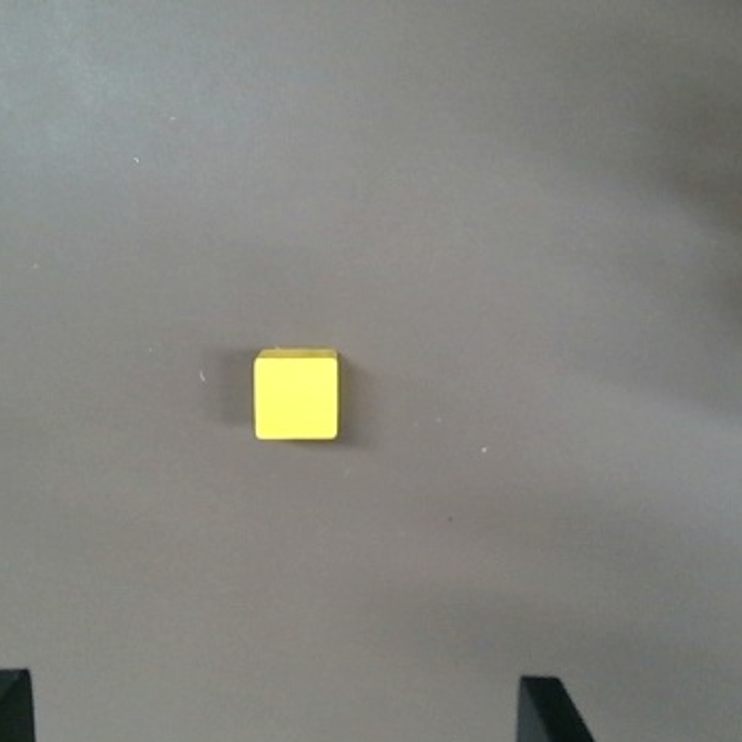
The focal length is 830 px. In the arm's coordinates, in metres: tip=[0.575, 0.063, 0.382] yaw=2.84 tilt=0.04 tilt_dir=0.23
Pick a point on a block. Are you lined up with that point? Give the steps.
Block: pixel (295, 395)
Going straight down, the gripper lands at: (336, 417)
Error right in the image ≈ -0.024 m
Error up in the image ≈ 0.013 m
Image right, in the arm's axes = (cos(yaw), sin(yaw)) = (cos(2.84), sin(2.84)) = (-0.955, 0.297)
Image up, in the arm's axes = (-sin(yaw), cos(yaw)) = (-0.297, -0.955)
Move = error right × image right + error up × image up = -0.024 × (-0.955, 0.297) + 0.013 × (-0.297, -0.955) = (0.019, -0.020) m
Target = tip + move = (0.575, 0.063) + (0.019, -0.020) = (0.594, 0.043) m
Distance to move = √(0.019² + (-0.020)²) = 0.028 m
Lined up (within 0.02 m)? 0.028 ≥ 0.02, so no
